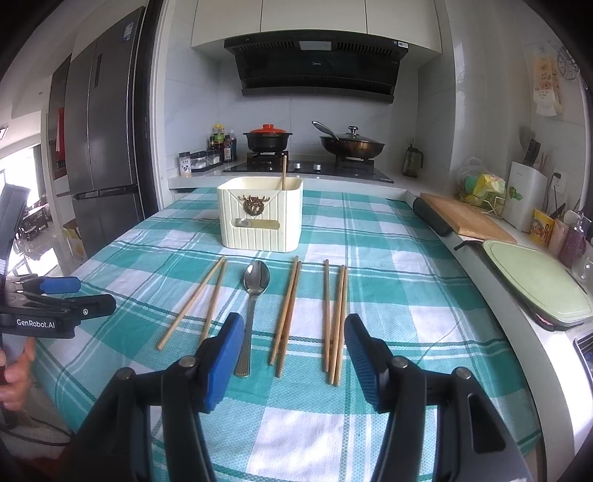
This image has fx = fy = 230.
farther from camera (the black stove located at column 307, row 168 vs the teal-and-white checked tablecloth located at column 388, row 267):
black stove
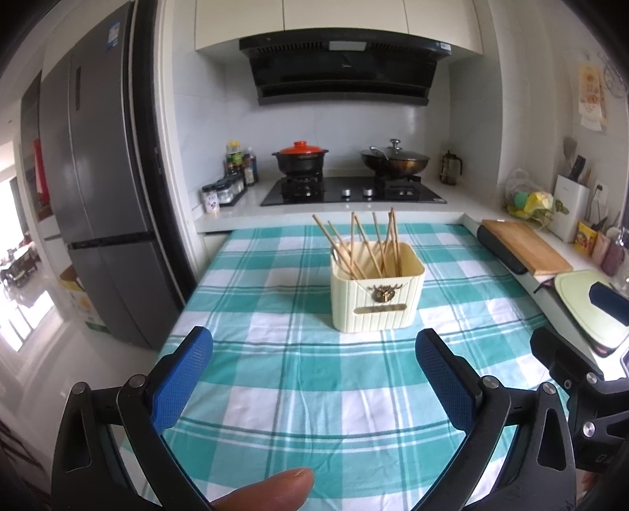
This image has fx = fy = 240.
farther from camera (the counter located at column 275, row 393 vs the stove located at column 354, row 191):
stove
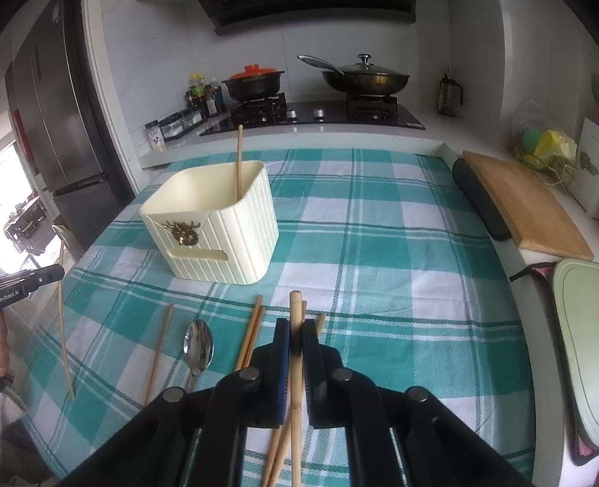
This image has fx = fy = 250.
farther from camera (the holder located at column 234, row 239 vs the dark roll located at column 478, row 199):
dark roll
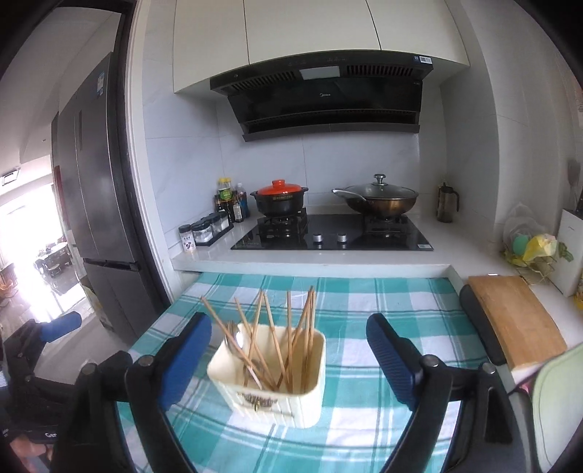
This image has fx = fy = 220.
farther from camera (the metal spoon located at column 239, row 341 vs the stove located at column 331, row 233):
stove
